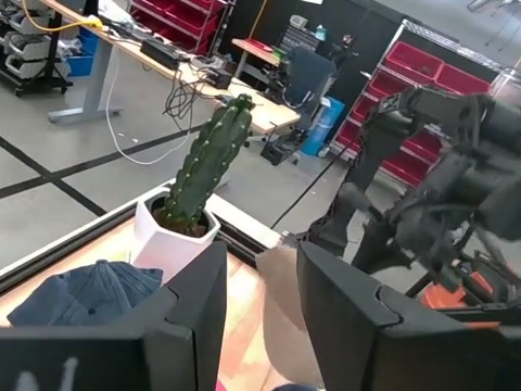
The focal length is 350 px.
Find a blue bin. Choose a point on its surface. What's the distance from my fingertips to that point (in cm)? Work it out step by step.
Where the fingertips would meet: at (264, 260), depth ≈ 11.0 cm
Blue bin: at (321, 130), depth ≈ 473.2 cm
Ahead = object depth - fingertip depth = 473.2 - 11.0 = 462.2 cm
Right of the fingertips ≈ 120.1 cm
Down from the fingertips ≈ -93.7 cm
Straight-line distance = √(ahead² + right² + down²) = √(462.2² + 120.1² + (-93.7)²) = 486.7 cm
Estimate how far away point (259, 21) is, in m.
5.511
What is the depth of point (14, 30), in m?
2.793
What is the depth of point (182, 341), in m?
0.053
